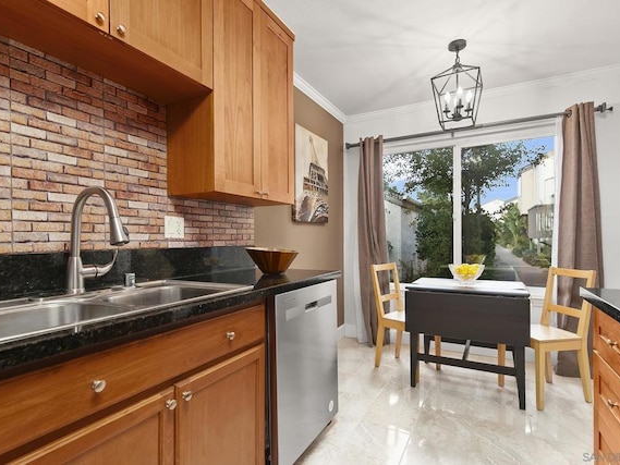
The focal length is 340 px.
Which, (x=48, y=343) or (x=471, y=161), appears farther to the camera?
(x=471, y=161)

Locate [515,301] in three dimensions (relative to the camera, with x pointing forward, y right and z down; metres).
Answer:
(2.16, 1.33, 0.44)

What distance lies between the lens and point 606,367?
116 centimetres

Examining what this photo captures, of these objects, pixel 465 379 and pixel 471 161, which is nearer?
pixel 465 379

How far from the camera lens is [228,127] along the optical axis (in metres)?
1.74

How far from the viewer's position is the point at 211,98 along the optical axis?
1658 millimetres

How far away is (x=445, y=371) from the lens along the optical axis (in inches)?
109

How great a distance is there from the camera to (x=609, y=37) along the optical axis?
2325mm

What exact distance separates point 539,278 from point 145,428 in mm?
3383

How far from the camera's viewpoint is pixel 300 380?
5.40 feet

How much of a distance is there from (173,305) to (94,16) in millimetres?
985

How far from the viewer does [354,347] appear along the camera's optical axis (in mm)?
3494

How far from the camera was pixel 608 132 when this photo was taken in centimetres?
276

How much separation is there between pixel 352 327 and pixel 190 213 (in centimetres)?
253

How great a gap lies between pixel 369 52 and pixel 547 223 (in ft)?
7.25

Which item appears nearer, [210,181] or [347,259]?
[210,181]

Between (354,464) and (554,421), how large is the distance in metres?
1.29

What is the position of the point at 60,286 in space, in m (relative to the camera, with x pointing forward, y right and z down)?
(1.35, -0.96, 0.21)

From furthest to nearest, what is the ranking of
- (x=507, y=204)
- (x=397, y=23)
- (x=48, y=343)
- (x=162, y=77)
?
1. (x=507, y=204)
2. (x=397, y=23)
3. (x=162, y=77)
4. (x=48, y=343)

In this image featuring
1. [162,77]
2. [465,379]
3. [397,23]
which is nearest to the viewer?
[162,77]

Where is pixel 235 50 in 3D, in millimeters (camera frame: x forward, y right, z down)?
(1779, -383, -944)

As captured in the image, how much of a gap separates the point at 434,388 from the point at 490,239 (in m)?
1.61

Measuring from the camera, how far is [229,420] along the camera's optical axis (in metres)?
1.27
